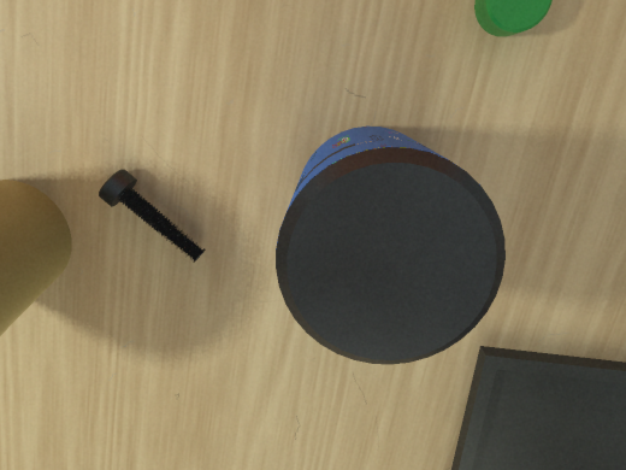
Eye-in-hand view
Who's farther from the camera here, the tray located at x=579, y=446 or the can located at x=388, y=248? the tray
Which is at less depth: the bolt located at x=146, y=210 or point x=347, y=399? the bolt located at x=146, y=210
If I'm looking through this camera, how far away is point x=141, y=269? about 27.7cm
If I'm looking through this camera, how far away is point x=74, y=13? about 24.2cm
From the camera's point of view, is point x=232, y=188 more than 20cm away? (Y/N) Y
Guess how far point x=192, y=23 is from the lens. about 24.1cm
